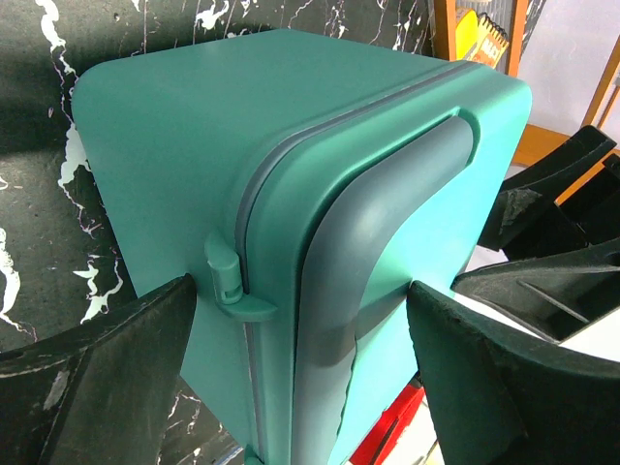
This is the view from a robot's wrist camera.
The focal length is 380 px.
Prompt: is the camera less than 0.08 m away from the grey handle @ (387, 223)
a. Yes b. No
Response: b

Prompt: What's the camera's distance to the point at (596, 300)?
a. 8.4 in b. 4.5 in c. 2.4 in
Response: a

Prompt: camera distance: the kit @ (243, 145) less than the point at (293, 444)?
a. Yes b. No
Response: a

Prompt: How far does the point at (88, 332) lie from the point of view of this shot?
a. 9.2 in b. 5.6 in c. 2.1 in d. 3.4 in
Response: d

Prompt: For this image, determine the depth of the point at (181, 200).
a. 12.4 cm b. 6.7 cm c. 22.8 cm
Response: a

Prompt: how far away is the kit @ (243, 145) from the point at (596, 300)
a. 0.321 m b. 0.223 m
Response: b

